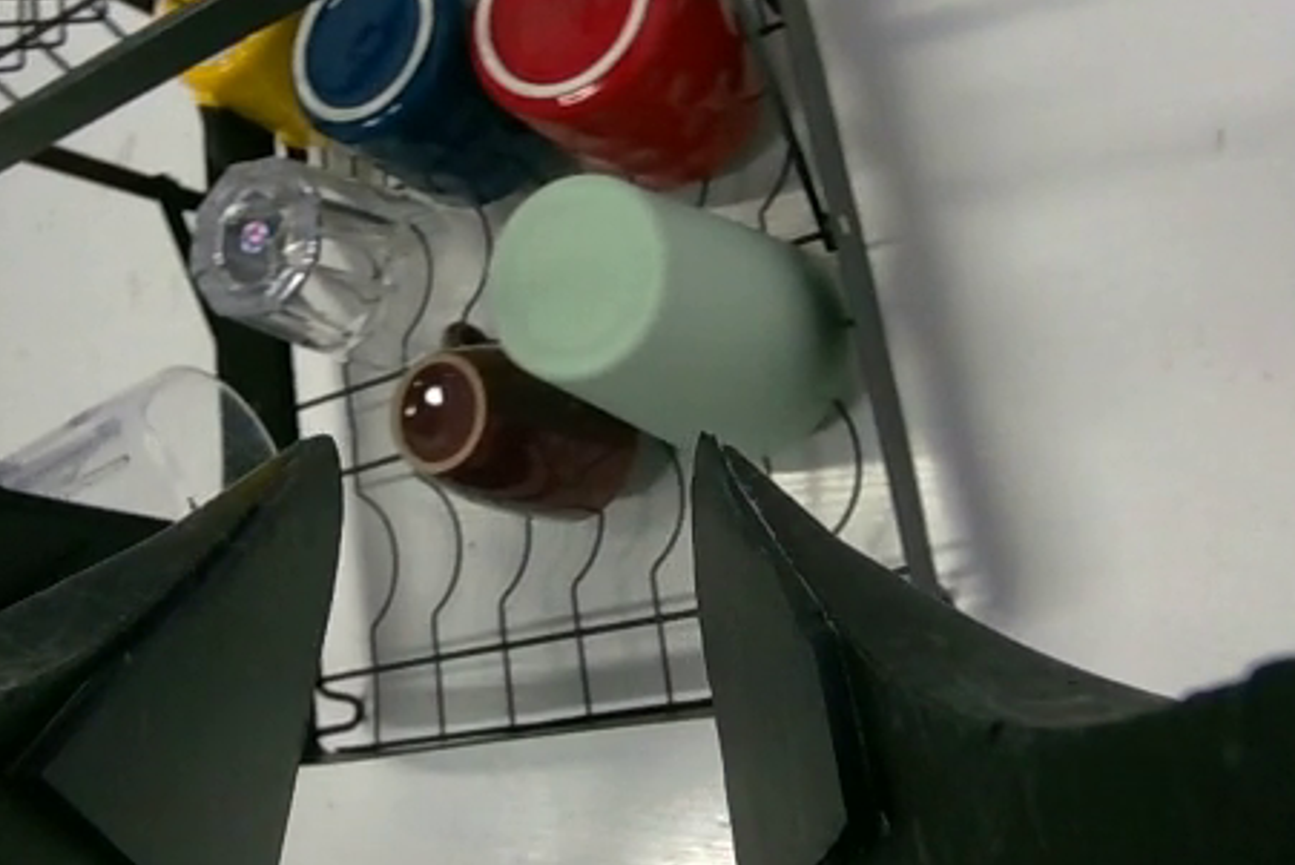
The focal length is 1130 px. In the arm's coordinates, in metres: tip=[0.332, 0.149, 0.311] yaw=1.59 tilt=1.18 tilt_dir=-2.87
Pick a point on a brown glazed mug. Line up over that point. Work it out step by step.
Brown glazed mug: at (506, 438)
Spot straight below the gripper: (998, 546)
Offset right in the picture ≈ -0.134 m
Offset up in the picture ≈ 0.036 m
Picture right, in the arm's axes = (cos(yaw), sin(yaw)) = (cos(1.59), sin(1.59)) = (-0.019, 1.000)
Picture up, in the arm's axes = (-sin(yaw), cos(yaw)) = (-1.000, -0.019)
Move = offset right × picture right + offset up × picture up = -0.134 × (-0.019, 1.000) + 0.036 × (-1.000, -0.019) = (-0.033, -0.135) m
New position = tip + move = (0.332, 0.149) + (-0.033, -0.135) = (0.299, 0.014) m
Distance to move = √((-0.033)² + (-0.135)²) = 0.139 m
Lined up before moving (within 0.02 m)? 0.139 ≥ 0.02, so no
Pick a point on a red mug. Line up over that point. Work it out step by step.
Red mug: at (607, 41)
Spot straight below the gripper: (998, 546)
Offset right in the picture ≈ -0.088 m
Offset up in the picture ≈ 0.166 m
Picture right, in the arm's axes = (cos(yaw), sin(yaw)) = (cos(1.59), sin(1.59)) = (-0.019, 1.000)
Picture up, in the arm's axes = (-sin(yaw), cos(yaw)) = (-1.000, -0.019)
Move = offset right × picture right + offset up × picture up = -0.088 × (-0.019, 1.000) + 0.166 × (-1.000, -0.019) = (-0.164, -0.091) m
New position = tip + move = (0.332, 0.149) + (-0.164, -0.091) = (0.168, 0.058) m
Distance to move = √((-0.164)² + (-0.091)²) = 0.188 m
Lined up before moving (within 0.02 m)? 0.188 ≥ 0.02, so no
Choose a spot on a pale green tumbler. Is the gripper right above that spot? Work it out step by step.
Pale green tumbler: at (690, 323)
Spot straight below the gripper: (998, 546)
Offset right in the picture ≈ -0.049 m
Offset up in the picture ≈ 0.058 m
Picture right, in the arm's axes = (cos(yaw), sin(yaw)) = (cos(1.59), sin(1.59)) = (-0.019, 1.000)
Picture up, in the arm's axes = (-sin(yaw), cos(yaw)) = (-1.000, -0.019)
Move = offset right × picture right + offset up × picture up = -0.049 × (-0.019, 1.000) + 0.058 × (-1.000, -0.019) = (-0.057, -0.050) m
New position = tip + move = (0.332, 0.149) + (-0.057, -0.050) = (0.275, 0.099) m
Distance to move = √((-0.057)² + (-0.050)²) = 0.076 m
Lined up (within 0.02 m)? 0.076 ≥ 0.02, so no
